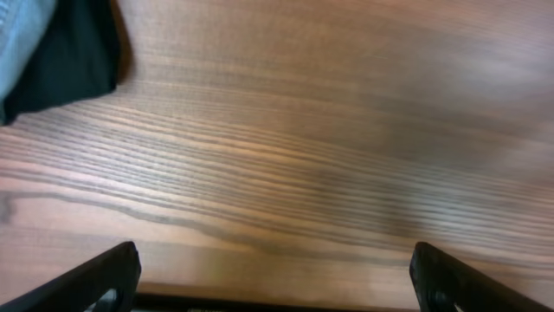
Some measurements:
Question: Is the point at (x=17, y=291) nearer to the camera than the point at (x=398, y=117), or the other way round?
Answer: the point at (x=398, y=117)

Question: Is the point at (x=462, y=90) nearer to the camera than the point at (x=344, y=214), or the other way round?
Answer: the point at (x=462, y=90)

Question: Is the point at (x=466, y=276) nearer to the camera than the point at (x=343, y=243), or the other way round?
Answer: the point at (x=466, y=276)

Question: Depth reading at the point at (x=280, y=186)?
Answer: 29.5 centimetres

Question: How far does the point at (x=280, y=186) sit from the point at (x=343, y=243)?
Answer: 11.0 centimetres

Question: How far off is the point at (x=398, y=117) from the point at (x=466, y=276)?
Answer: 22.5 centimetres

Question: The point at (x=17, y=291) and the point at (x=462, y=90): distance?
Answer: 53.7 centimetres

